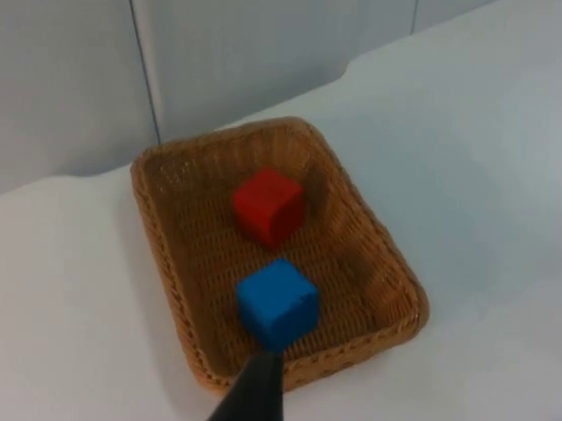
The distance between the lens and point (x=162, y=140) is 75.6 cm.
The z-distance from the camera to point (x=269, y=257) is 60.2 cm.
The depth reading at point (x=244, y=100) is 79.1 cm.
